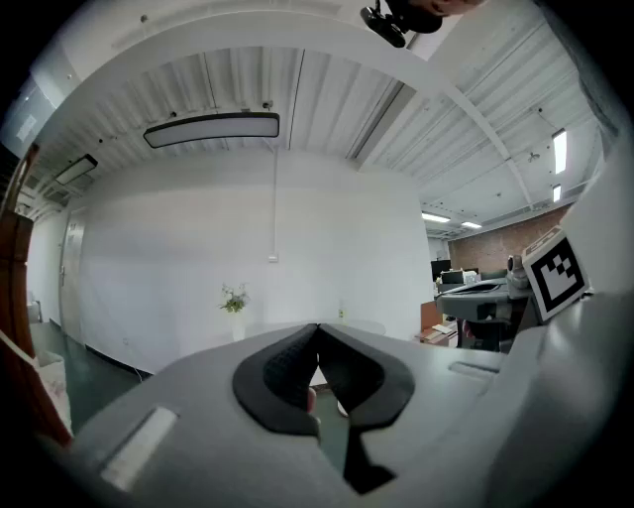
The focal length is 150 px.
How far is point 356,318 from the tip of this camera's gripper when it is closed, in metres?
1.45

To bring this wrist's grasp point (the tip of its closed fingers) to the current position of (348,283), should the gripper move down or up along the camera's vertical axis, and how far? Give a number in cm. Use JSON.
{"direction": "down", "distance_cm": 23.6}

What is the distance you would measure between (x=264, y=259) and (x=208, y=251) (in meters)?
0.53

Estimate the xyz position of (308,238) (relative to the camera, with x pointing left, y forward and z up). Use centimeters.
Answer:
(8.4, 140.7, 14.2)

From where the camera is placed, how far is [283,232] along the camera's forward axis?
4.478 feet

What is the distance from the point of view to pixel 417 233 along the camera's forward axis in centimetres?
176.8

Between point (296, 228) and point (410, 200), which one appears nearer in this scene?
point (296, 228)

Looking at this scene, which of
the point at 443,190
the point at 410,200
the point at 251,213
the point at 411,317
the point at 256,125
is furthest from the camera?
the point at 443,190

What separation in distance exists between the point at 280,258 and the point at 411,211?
179.4cm

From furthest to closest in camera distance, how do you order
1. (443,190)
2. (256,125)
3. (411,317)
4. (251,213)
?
(443,190)
(411,317)
(251,213)
(256,125)

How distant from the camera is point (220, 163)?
1.33 m

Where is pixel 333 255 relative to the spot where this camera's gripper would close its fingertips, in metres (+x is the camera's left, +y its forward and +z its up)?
(-0.145, 1.326, 0.035)

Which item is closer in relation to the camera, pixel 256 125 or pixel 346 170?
pixel 256 125

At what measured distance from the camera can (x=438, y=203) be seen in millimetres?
2855

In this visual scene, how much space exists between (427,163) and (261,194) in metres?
2.28

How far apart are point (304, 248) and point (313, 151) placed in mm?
1226

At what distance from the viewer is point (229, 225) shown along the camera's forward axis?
4.132 feet

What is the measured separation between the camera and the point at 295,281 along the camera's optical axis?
1316mm

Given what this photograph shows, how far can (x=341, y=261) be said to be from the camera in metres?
1.44

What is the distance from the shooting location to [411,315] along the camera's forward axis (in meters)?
1.54

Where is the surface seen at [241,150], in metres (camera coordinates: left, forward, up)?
(0.876, 1.412, 1.188)

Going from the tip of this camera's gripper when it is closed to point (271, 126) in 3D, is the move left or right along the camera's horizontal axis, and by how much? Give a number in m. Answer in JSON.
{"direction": "left", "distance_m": 0.346}

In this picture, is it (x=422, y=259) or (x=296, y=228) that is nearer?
(x=296, y=228)

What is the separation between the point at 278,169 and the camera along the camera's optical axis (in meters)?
1.47

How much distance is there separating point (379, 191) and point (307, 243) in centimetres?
115.7

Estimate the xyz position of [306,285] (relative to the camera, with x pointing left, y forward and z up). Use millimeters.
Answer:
(98, 1332, -287)

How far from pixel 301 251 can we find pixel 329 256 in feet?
0.88
